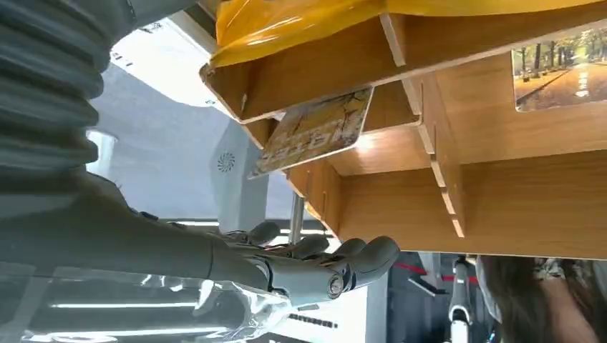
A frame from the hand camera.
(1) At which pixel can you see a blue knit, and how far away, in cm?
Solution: not in the image
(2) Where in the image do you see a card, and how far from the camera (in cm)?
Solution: (x=314, y=132), 13 cm
